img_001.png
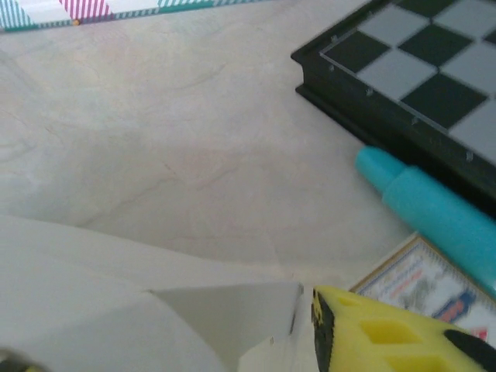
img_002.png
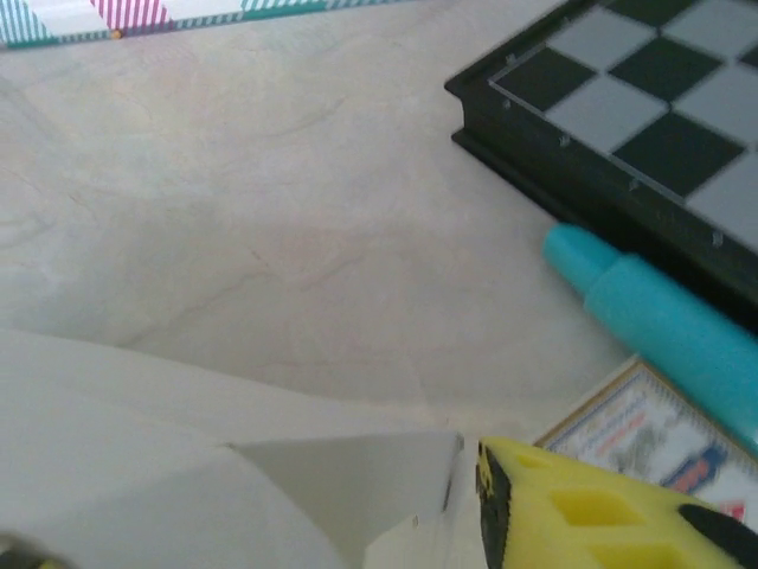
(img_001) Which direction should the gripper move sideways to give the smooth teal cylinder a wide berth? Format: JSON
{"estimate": "left"}
